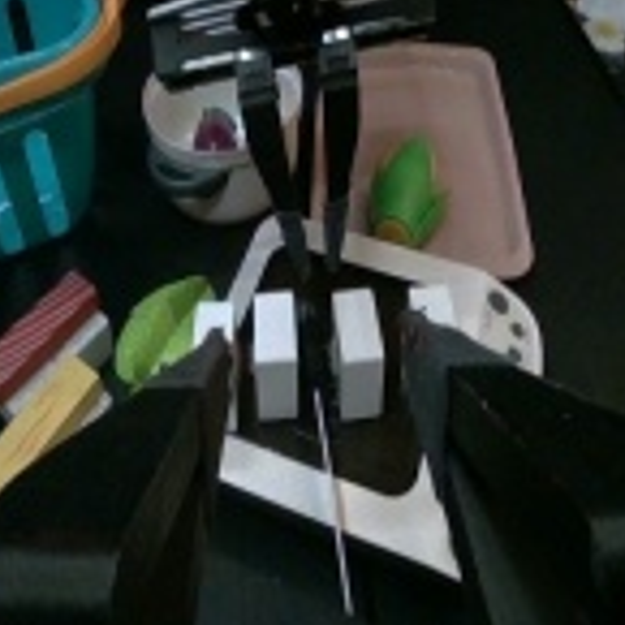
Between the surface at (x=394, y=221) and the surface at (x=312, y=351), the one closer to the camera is the surface at (x=312, y=351).
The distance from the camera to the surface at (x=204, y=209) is 49 cm.
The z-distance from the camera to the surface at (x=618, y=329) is 44 cm.
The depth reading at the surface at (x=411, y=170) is 48 cm.
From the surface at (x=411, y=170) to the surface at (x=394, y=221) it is 4 cm.
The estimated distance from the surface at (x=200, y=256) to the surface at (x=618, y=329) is 28 cm.
